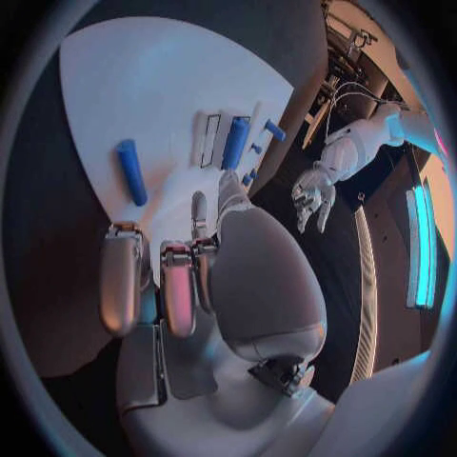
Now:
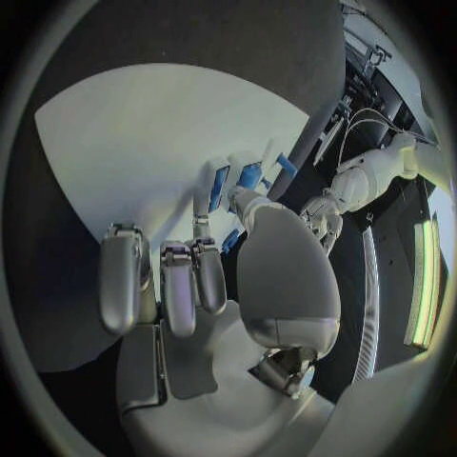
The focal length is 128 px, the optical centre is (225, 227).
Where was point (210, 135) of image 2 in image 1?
[202, 85]
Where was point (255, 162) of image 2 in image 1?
[244, 116]
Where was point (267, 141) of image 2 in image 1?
[254, 104]
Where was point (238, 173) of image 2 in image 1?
[229, 125]
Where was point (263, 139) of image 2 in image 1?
[250, 101]
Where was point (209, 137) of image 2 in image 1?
[201, 87]
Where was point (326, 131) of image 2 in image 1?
[312, 114]
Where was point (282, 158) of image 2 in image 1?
[271, 125]
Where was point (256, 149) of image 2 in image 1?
[244, 109]
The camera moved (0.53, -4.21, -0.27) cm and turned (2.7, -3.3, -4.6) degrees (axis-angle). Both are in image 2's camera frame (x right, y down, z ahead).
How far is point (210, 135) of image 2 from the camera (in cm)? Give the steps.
In image 1: (202, 85)
Lens distortion: too large to triangulate
Depth ≈ 10.3 cm
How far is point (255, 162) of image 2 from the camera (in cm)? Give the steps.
In image 1: (244, 116)
Lens distortion: too large to triangulate
Depth ≈ 14.9 cm
